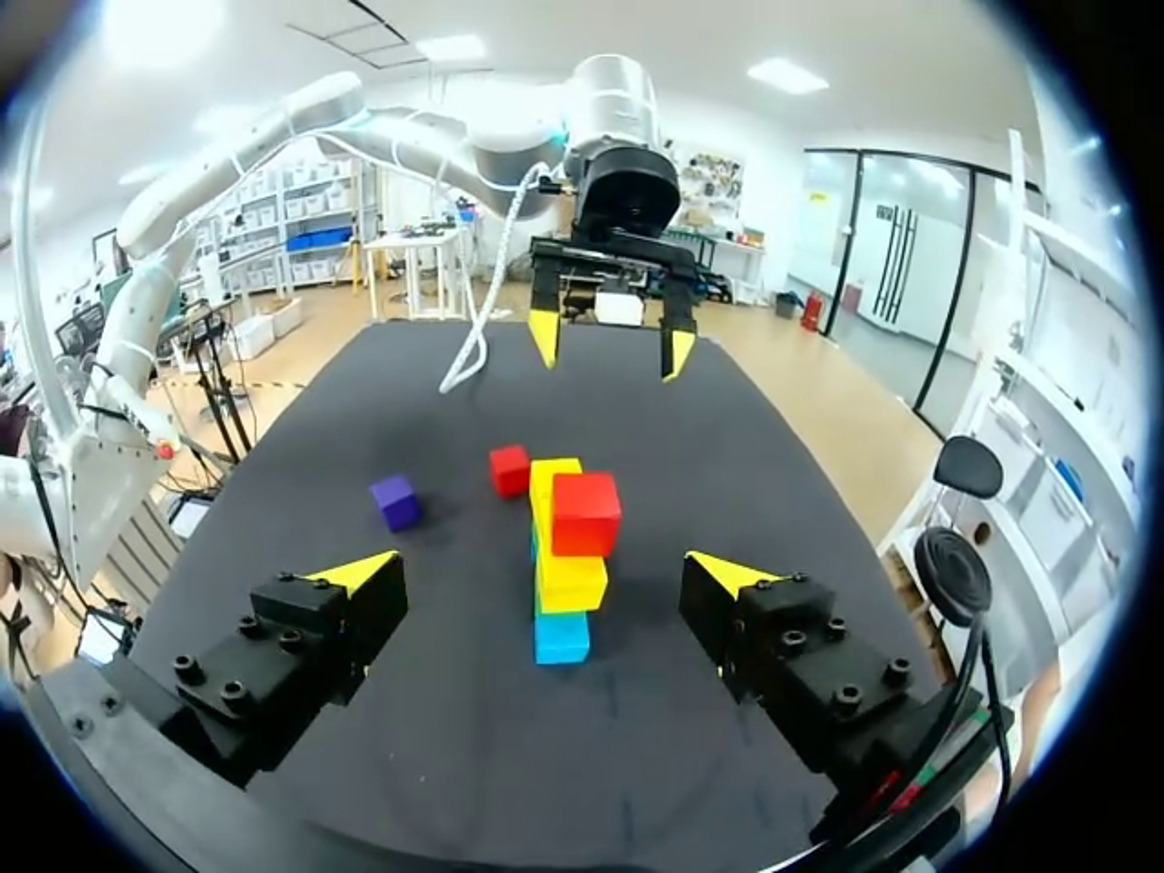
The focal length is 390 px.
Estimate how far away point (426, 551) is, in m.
0.275
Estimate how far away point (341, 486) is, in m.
0.320
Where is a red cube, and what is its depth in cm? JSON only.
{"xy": [588, 513], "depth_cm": 16.8}
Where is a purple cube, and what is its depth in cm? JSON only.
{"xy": [397, 501], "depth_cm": 27.8}
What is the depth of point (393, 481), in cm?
29.5
